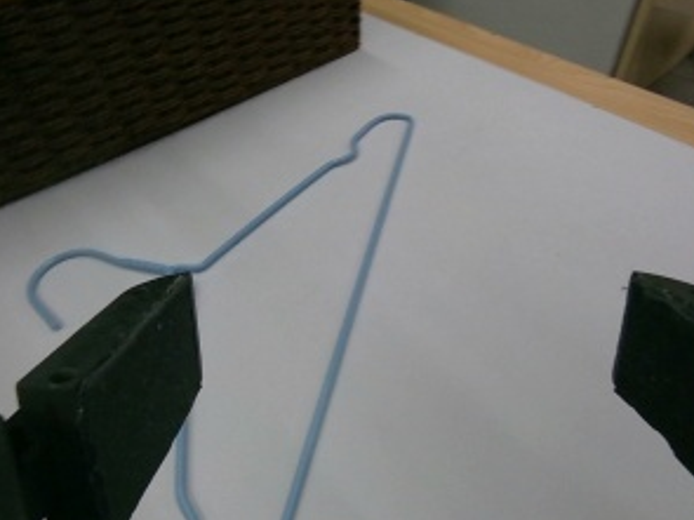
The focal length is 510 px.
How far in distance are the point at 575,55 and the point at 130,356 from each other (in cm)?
157.7

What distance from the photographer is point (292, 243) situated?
0.327 meters

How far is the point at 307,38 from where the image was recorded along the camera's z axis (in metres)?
0.455

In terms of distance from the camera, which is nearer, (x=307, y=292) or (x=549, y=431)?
(x=549, y=431)

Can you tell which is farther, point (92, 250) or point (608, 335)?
point (92, 250)

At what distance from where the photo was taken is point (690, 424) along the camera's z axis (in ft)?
0.256

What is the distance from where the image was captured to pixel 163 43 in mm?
373

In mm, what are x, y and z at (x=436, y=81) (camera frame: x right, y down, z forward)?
(81, -161, 460)

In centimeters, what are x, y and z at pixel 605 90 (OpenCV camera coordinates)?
(24.2, -15.8, 47.0)

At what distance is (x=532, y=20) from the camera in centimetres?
141.3

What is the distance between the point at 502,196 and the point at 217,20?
0.251m

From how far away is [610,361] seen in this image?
25.6 cm

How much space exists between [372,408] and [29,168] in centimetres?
29.1

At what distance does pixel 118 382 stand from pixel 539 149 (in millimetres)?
372

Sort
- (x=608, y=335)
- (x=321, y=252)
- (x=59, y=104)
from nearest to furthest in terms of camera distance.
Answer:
1. (x=608, y=335)
2. (x=321, y=252)
3. (x=59, y=104)

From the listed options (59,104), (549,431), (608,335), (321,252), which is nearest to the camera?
(549,431)

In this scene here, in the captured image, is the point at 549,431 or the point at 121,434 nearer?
the point at 121,434

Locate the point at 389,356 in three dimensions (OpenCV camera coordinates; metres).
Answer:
(0.022, 0.050, 0.265)

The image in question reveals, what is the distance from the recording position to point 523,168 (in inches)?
14.47

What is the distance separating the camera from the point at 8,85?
0.326 m

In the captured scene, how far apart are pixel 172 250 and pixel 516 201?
0.747ft

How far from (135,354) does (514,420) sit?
20.6 centimetres

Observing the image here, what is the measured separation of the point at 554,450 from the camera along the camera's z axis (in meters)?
0.226
